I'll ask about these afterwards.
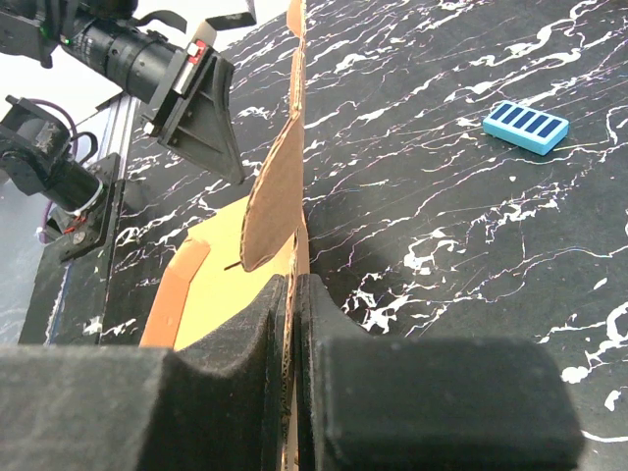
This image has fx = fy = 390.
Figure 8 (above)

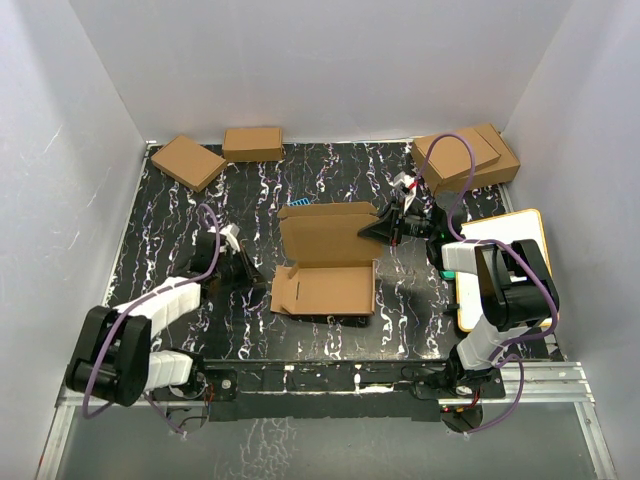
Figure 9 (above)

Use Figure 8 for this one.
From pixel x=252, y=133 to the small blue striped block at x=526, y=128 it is 0.311 metres.
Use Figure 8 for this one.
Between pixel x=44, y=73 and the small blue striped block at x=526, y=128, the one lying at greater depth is pixel x=44, y=73.
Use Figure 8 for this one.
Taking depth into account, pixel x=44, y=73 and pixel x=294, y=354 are 0.840 metres apart.
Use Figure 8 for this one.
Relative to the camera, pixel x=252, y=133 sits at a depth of 0.489 metres.
